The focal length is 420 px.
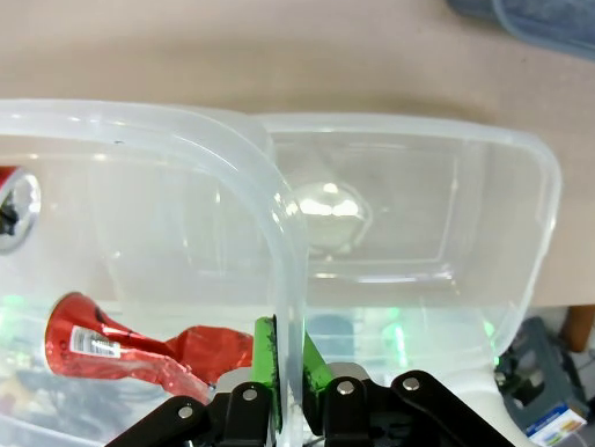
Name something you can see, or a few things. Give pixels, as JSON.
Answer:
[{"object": "flattened red can", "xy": [124, 352]}]

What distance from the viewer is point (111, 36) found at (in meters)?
0.304

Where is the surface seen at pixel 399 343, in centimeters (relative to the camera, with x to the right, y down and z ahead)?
(11.4, 13.0, 44.0)

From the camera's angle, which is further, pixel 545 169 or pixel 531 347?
pixel 531 347

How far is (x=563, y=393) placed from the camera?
4.144 ft

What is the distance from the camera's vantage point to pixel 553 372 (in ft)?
4.469

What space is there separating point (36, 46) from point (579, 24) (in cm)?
47.8

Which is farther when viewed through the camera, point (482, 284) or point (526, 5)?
point (482, 284)

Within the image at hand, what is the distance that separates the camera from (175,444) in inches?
3.46

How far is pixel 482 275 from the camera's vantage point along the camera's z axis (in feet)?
1.335

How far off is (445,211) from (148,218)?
27.7 cm

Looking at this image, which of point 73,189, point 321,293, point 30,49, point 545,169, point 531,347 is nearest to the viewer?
point 545,169

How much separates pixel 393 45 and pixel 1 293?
1.695 ft

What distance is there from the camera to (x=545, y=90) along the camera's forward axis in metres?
0.314

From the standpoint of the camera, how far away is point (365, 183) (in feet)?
1.197

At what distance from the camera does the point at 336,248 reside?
0.398 m

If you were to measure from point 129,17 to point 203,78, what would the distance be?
0.271ft

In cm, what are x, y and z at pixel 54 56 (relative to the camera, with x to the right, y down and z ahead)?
(-21.2, -15.2, 31.0)
